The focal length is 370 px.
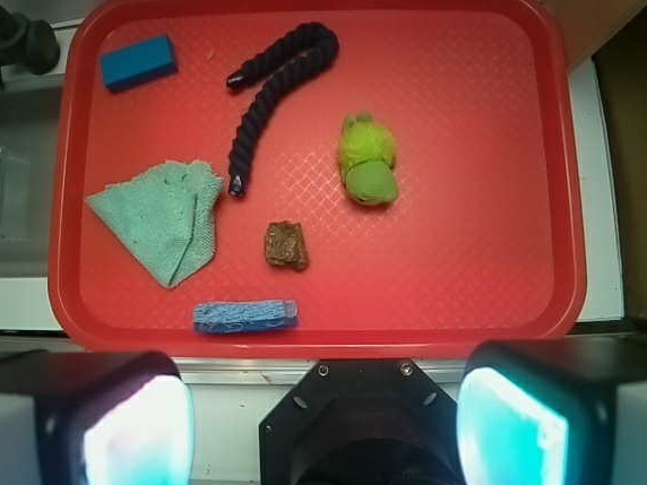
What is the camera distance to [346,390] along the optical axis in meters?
0.265

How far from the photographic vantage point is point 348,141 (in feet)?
0.889

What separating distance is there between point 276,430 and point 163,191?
197 millimetres

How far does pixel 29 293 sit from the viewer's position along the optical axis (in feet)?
0.993

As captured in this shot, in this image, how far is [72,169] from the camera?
0.291 meters

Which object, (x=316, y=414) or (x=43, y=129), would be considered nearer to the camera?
(x=316, y=414)

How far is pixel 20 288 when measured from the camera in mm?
304

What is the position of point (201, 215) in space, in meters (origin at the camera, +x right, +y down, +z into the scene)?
(-0.093, -0.021, 0.281)

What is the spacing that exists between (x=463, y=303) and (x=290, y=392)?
5.75 inches

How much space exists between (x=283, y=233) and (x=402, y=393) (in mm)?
143

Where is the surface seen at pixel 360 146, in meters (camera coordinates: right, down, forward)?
(0.026, -0.068, 0.266)

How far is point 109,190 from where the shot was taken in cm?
28.2

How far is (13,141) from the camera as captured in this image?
1.129ft

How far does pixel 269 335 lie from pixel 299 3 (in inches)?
10.86

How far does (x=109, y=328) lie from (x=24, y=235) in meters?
0.152

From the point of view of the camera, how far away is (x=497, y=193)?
29.5cm

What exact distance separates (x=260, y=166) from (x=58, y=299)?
7.51 inches

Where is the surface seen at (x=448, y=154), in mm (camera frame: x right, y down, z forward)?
(100, -70, 298)

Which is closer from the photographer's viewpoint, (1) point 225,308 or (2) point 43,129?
(1) point 225,308

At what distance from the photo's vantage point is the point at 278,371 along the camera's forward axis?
28.5 centimetres
